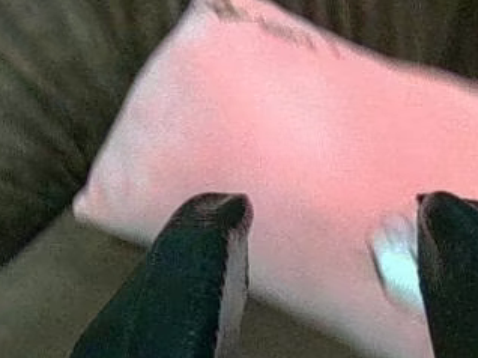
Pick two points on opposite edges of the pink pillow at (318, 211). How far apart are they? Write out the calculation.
True size: about 22.4 cm
Endpoints: (273, 303), (393, 60)
Apparent size = sqrt((393 - 273)^2 + (303 - 60)^2) = 271 px
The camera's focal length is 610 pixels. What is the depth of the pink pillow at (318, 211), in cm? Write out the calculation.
Depth = focal length * true size / apparent size = 610 * 22.4 / 271 = 50.4 cm
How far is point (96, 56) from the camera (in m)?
0.618
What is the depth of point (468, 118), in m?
0.477
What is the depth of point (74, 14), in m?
0.597
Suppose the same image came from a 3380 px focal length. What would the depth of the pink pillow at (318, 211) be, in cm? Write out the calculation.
Depth = focal length * true size / apparent size = 3380 * 22.4 / 271 = 279.4 cm
